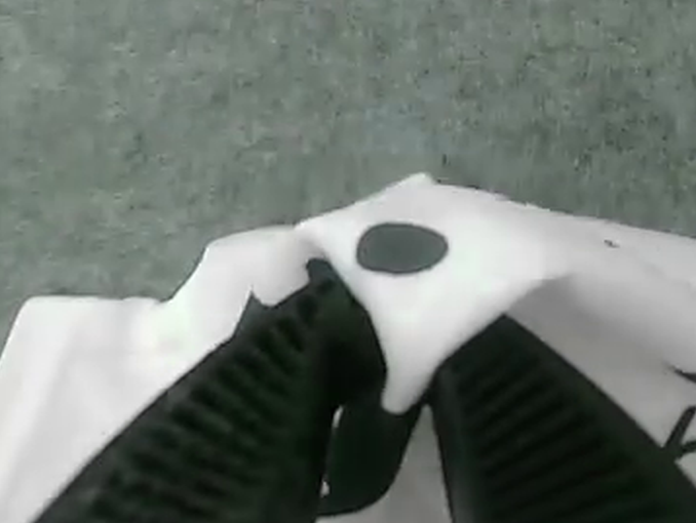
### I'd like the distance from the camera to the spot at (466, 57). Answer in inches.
Close to 8.8 in.

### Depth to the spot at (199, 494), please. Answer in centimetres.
The spot at (199, 494) sits about 9.2 cm away.

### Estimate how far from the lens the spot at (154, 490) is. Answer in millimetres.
About 93 mm from the camera.

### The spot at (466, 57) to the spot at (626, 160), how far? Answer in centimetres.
Around 4.9 cm.

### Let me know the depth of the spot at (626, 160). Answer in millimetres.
216 mm or so.

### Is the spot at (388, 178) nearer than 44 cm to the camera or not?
yes

